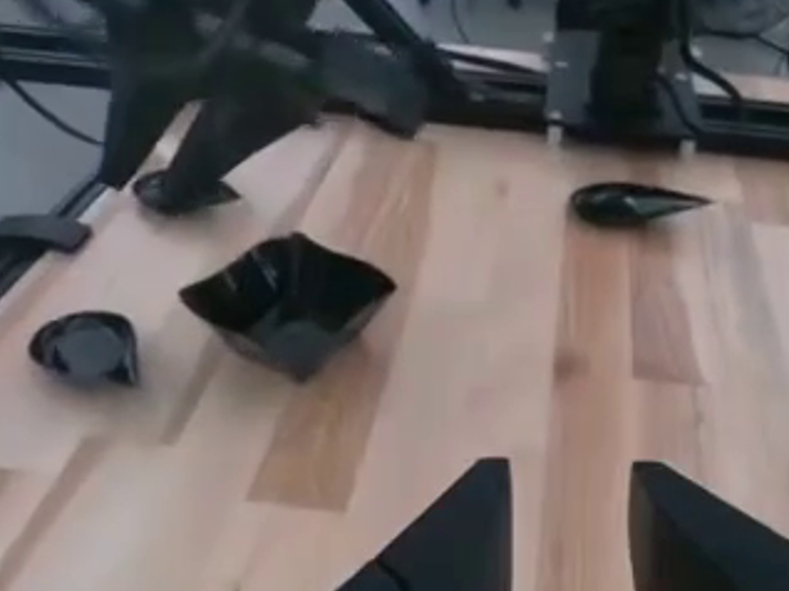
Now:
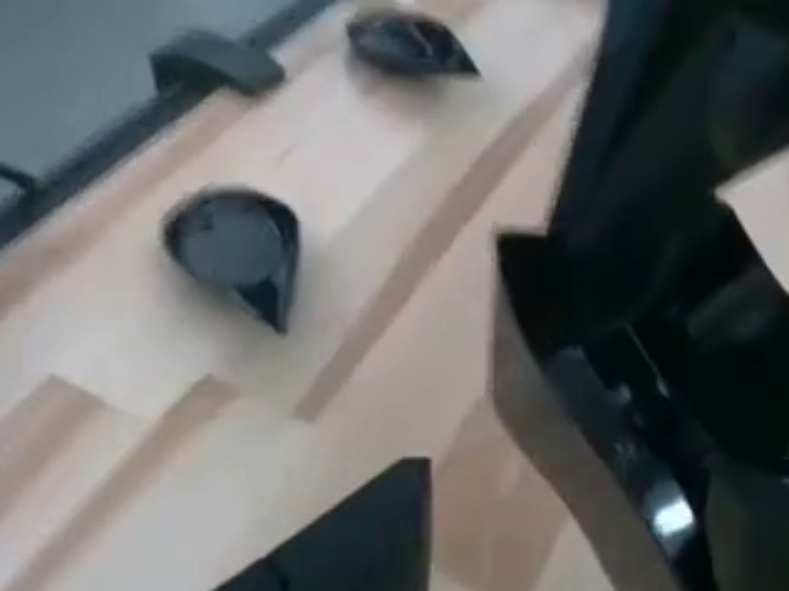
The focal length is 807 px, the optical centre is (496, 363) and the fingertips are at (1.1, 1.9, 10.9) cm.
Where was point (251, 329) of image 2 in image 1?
[111, 401]
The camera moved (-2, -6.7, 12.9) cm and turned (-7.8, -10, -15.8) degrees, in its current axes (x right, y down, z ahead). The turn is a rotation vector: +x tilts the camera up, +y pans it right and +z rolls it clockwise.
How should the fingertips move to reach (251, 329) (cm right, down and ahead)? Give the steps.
Match in image 1: (111, 401)
Lens distortion: small
With the camera's turn undone = (111, 401) rotated by (7.8, 10, 15.8) degrees = (286, 211)
Disparity in y = 211 − 329 = -118 px
Pixels from centre = 211 − 363 = -152 px
Depth = (focal length × move down − pixels from centre × move ahead) / disparity = (807 × (-6.7) − (-152) × 12.9) / (-118) = (-5406.9 − (-1960.8)) / (-118) = -3446.1 / (-118) = 29.2 cm
Right of the camera = (x − centre x) × depth / focal length = (251 − 496) × 29.2 / 807 = -8.9 cm
Down from the camera = (y − centre y) × depth / focal length = (329 − 363) × 29.2 / 807 = -1.2 cm
From the fingertips = (right, down, depth) − fingertips = (-8.9, -1.2, 29.2) − (1.1, 1.9, 10.9) = (-10.0, -3.1, 18.3) cm
If I closed now, would that point be between the fingertips? no
